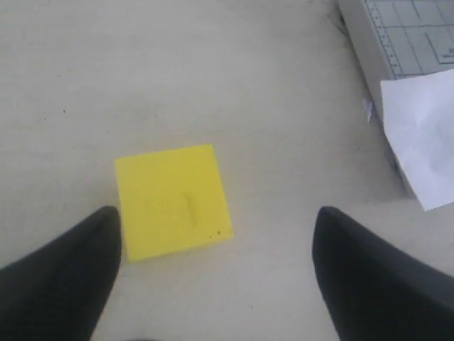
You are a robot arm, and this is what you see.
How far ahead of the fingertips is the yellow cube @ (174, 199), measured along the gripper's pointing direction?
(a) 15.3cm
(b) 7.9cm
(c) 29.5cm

b

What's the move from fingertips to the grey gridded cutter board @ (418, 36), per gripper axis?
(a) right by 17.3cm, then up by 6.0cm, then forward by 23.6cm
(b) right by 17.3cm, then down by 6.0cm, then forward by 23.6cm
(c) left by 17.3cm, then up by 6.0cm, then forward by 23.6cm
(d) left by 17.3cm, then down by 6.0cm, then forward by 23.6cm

a

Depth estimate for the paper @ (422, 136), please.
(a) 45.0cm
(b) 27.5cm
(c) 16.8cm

b

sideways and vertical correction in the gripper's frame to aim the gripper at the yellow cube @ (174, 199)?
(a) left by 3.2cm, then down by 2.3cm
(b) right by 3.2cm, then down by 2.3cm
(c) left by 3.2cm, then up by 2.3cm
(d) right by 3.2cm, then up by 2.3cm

a

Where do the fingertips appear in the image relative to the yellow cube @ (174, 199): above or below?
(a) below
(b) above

a

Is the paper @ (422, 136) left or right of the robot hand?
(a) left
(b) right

b

